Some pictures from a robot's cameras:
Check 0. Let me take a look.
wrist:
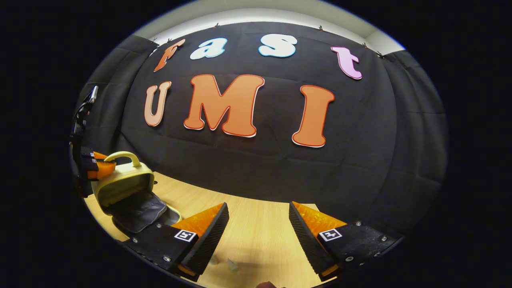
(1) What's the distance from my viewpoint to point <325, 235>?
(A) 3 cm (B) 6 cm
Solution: (B) 6 cm
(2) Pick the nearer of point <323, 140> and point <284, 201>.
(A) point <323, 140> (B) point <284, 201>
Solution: (A) point <323, 140>
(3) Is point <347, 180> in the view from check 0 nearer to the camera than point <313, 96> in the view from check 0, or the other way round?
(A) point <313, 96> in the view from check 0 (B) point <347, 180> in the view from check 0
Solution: (A) point <313, 96> in the view from check 0
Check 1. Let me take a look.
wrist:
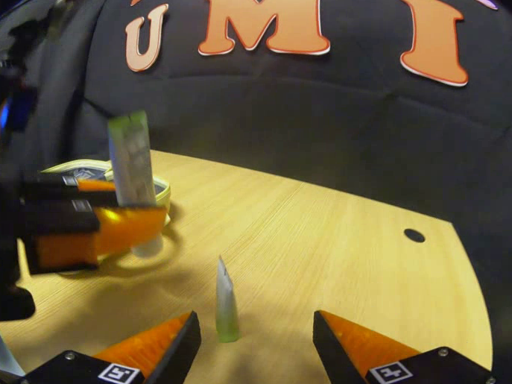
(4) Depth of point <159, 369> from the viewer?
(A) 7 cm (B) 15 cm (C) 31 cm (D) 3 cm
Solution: (A) 7 cm
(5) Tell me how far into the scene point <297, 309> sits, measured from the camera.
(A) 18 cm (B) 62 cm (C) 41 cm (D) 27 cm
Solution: (D) 27 cm
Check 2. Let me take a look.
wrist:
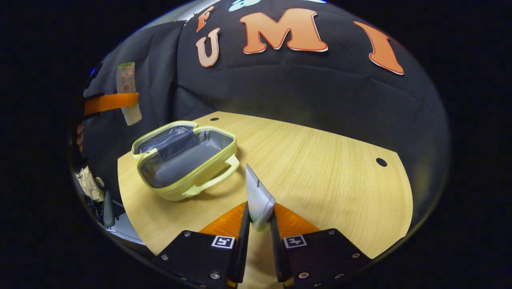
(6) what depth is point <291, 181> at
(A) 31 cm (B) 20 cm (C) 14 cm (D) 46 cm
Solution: (A) 31 cm
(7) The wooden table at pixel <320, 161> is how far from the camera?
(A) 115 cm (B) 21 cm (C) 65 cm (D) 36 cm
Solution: (D) 36 cm
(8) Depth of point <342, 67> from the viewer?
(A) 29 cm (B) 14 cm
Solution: (A) 29 cm
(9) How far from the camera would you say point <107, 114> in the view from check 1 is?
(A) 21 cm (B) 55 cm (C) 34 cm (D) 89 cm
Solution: (D) 89 cm
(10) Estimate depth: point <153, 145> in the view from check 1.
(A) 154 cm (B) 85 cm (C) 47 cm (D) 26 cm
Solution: (B) 85 cm
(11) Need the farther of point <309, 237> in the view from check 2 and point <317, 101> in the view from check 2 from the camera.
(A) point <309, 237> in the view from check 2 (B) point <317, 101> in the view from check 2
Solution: (B) point <317, 101> in the view from check 2
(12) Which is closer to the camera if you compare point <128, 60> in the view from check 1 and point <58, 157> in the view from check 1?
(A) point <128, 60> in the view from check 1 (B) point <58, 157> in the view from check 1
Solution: (A) point <128, 60> in the view from check 1
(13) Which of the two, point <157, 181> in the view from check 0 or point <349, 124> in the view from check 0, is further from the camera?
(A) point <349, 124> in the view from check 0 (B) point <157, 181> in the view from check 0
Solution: (B) point <157, 181> in the view from check 0
